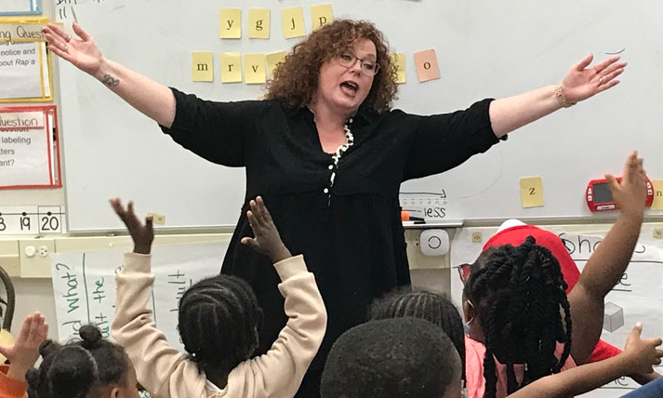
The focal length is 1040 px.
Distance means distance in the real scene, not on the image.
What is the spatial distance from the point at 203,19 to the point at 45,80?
56cm

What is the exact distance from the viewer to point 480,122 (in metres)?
2.74

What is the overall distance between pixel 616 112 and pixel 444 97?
0.55 m

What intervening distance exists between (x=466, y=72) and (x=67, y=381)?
1.96 m

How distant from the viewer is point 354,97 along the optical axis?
9.17 ft

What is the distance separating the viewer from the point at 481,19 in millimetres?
3356

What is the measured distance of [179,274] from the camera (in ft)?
11.4

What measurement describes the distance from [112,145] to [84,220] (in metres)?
0.27

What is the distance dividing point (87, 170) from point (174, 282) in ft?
1.52

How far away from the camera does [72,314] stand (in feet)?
11.5

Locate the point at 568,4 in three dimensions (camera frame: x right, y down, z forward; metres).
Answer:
(0.76, -0.62, 3.34)

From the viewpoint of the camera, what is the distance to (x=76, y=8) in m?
3.41

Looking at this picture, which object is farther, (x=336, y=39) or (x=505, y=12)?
(x=505, y=12)

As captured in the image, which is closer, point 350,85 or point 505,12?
point 350,85

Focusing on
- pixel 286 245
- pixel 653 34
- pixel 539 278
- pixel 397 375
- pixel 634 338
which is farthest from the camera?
pixel 653 34

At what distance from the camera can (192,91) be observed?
3.43m

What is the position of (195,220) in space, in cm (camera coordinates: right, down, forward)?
(-45, 7, 344)

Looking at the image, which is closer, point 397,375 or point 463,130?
point 397,375

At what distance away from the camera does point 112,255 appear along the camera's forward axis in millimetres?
3472

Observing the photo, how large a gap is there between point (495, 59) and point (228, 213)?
3.29 feet

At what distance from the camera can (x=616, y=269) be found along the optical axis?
1989 millimetres

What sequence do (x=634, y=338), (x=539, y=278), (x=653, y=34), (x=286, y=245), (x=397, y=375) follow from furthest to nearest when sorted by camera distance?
(x=653, y=34) > (x=286, y=245) > (x=539, y=278) > (x=634, y=338) > (x=397, y=375)

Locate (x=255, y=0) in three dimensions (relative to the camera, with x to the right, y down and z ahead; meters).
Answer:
(-0.25, -0.64, 3.39)
